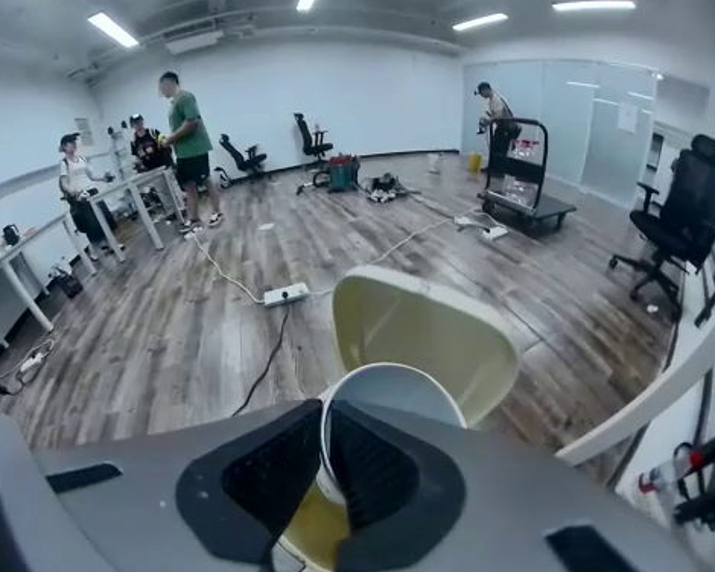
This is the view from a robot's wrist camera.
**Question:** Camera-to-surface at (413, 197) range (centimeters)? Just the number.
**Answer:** 242

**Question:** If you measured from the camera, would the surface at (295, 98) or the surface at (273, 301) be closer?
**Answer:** surface at (273, 301)

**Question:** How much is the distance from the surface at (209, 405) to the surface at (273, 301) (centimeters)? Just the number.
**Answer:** 56

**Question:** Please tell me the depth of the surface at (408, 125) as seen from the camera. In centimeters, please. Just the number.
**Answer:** 472

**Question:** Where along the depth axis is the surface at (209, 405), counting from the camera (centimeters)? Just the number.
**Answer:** 66

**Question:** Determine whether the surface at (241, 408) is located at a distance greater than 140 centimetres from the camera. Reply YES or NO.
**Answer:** NO

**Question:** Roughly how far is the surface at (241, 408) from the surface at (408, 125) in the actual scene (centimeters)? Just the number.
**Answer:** 605

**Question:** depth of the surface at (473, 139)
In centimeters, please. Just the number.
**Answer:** 496

